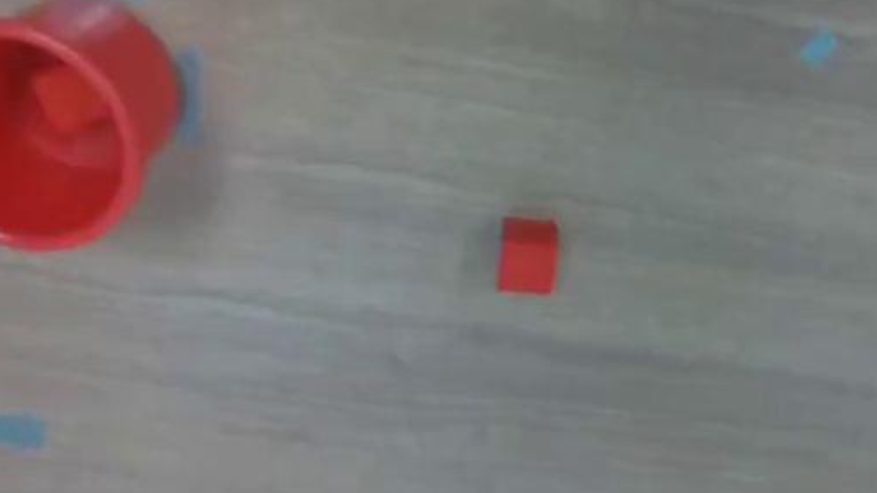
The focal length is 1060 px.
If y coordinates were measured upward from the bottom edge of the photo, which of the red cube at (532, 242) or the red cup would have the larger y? the red cup
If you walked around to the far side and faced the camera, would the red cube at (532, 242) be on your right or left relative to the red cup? left
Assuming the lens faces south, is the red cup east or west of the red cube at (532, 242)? east
